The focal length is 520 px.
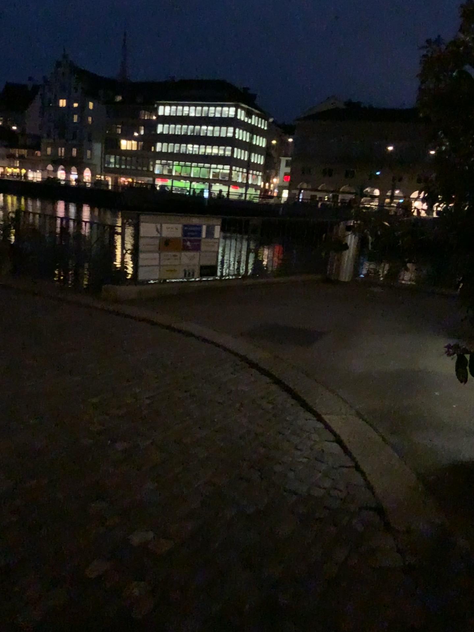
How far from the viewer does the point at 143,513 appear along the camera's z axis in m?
2.27

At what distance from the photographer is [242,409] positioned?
3652 mm

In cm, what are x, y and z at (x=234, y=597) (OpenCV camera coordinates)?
(-1, 100, 181)

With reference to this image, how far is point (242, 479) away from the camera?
2682mm

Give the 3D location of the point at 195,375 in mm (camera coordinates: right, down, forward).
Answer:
(-341, 549, 4348)

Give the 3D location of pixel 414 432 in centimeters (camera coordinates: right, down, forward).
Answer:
(118, 81, 345)

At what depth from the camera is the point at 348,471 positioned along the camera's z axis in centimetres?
286

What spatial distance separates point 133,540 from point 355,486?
3.95 feet

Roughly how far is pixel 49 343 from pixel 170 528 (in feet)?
10.3

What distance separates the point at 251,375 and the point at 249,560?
2488 mm

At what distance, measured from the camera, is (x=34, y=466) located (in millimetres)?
2570

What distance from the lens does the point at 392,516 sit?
2.44 metres

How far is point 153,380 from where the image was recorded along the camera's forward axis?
410 cm

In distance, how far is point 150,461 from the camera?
2.77 m

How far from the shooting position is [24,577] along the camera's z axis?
181 centimetres

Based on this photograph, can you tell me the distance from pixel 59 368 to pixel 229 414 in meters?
1.52

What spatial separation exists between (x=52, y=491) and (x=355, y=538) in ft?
4.45
